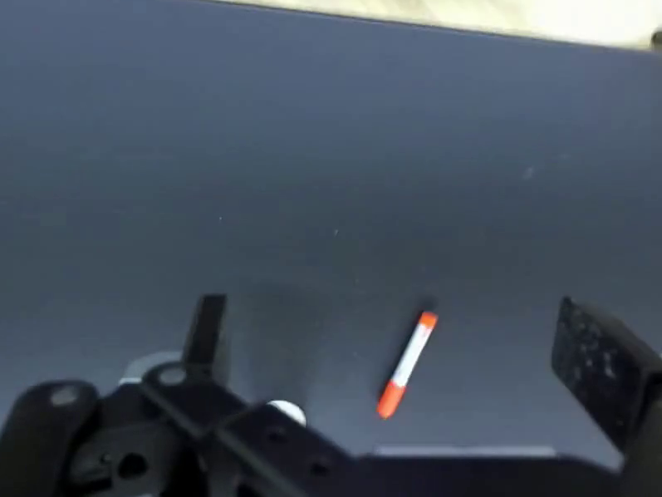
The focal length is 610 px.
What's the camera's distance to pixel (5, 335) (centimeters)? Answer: 71.6 centimeters, roughly.
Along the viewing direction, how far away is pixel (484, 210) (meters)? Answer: Roughly 0.607 meters.
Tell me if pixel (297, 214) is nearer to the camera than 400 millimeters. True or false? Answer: False.
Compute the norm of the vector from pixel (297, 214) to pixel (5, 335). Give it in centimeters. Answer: Straight line: 40.1 centimeters.
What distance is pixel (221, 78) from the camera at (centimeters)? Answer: 56.8 centimeters or so.
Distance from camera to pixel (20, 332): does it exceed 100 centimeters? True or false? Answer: False.
